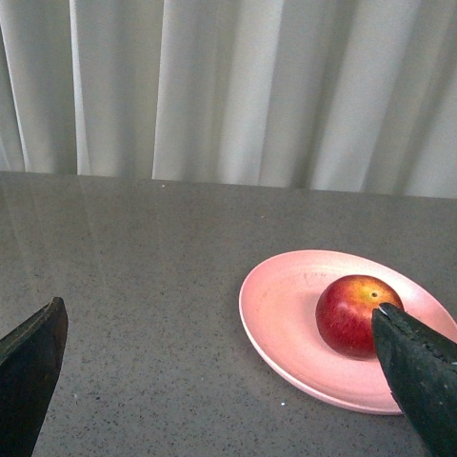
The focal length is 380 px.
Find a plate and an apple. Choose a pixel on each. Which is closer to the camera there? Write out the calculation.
Plate: pixel (282, 289), depth ≈ 46.7 cm
Apple: pixel (347, 302), depth ≈ 35.8 cm
Comparison: 35.8 < 46.7
Closer to the camera: apple
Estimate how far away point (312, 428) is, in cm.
32.2
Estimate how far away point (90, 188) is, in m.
0.718
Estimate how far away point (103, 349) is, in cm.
39.1
